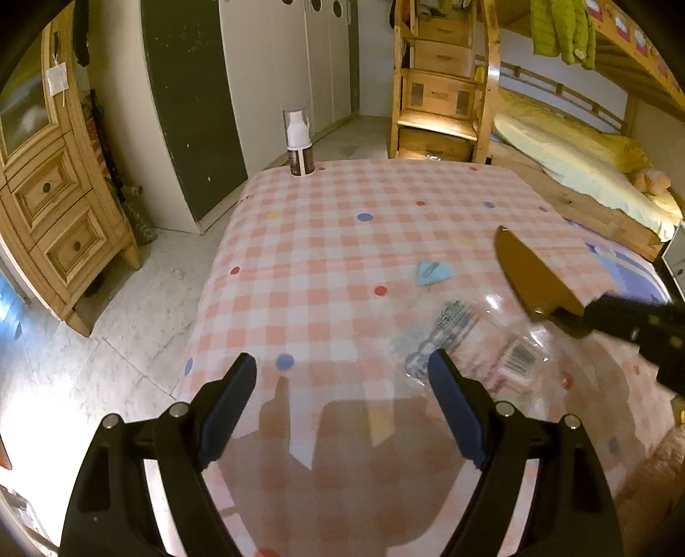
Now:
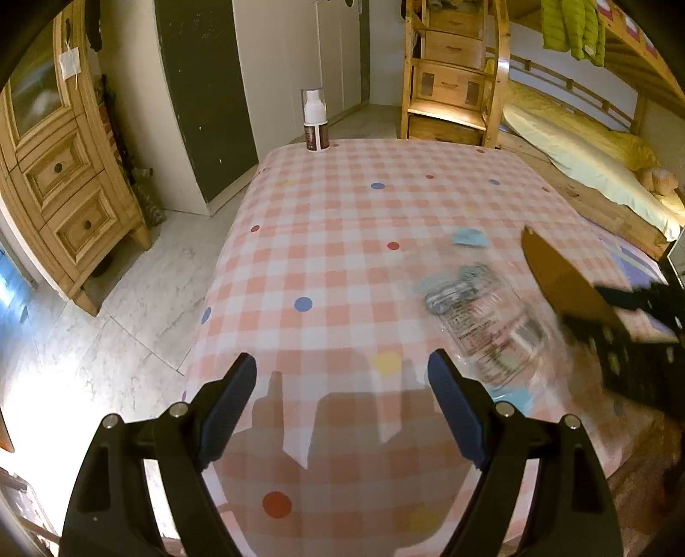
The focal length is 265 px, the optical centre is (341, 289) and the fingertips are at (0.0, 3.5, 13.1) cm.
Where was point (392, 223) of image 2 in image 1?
[381, 262]
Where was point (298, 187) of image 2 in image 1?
[281, 220]
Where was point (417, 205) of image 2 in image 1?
[407, 237]
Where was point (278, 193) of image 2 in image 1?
[260, 228]
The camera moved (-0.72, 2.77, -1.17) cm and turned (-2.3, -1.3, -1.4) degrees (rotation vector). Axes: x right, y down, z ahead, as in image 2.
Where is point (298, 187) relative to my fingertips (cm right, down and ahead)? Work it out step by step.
Same point in image 1: (281, 220)
Lens distortion: too large to triangulate
Depth ≈ 27.0 cm
Right of the camera ≈ -4.7 cm
Down from the camera ≈ -11.1 cm
From the fingertips = (right, down, depth) − fingertips = (-4.7, -11.1, 27.0) − (0.0, 3.5, 13.1) = (-4.7, -14.6, 13.9) cm
Between the fingers? no
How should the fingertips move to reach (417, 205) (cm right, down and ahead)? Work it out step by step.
Same point in image 1: (407, 237)
Lens distortion: too large to triangulate
Depth ≈ 23.9 cm
Right of the camera ≈ 7.3 cm
Down from the camera ≈ -8.2 cm
From the fingertips = (right, down, depth) − fingertips = (7.3, -8.2, 23.9) − (0.0, 3.5, 13.1) = (7.3, -11.7, 10.8) cm
Between the fingers? no
